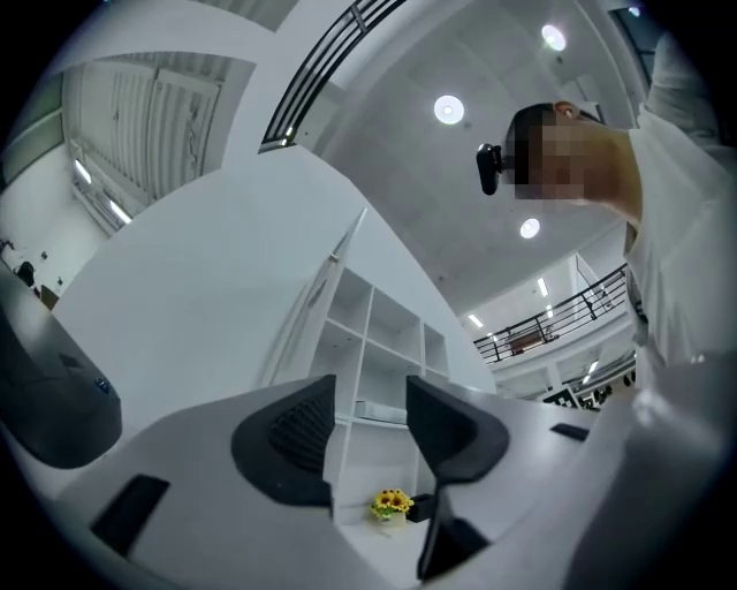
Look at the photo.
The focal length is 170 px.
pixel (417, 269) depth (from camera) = 2.09 metres.
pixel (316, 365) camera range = 0.76 metres.
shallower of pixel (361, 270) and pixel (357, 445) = Pixel (357, 445).
